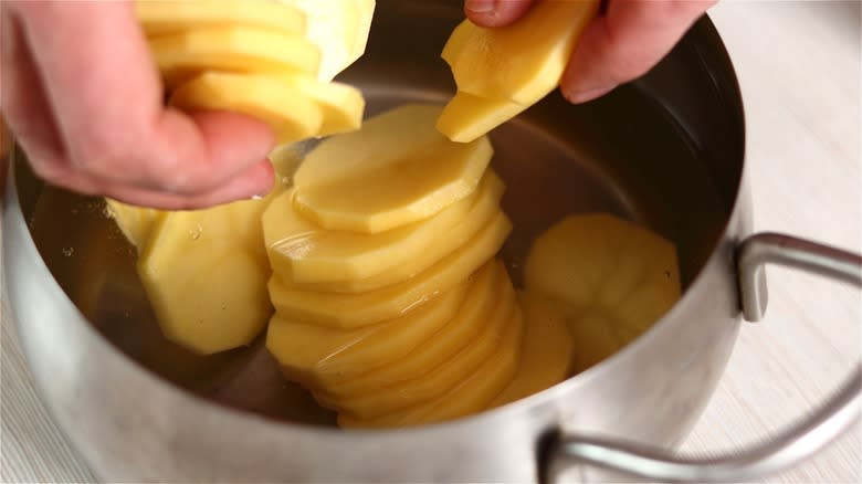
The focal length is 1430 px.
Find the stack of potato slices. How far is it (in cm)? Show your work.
Pixel: (393, 275)
Edge pixels: (382, 114), (405, 423)
Apparent size = √((405 − 382)² + (423 − 114)²) = 310 px
Physical size ≈ 8.2 cm
Distance = focal length × physical size ÷ apparent size = 1430 × 8.2 ÷ 310 = 37.8 cm
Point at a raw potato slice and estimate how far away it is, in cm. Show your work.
Pixel: (396, 292)
Edge pixels: (285, 316), (511, 230)
Apparent size = √((511 − 285)² + (316 − 230)²) = 242 px
Physical size ≈ 6.3 cm
Distance = focal length × physical size ÷ apparent size = 1430 × 6.3 ÷ 242 = 37.2 cm
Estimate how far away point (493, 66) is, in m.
0.358
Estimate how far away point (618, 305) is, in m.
0.401
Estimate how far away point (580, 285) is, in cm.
40.9
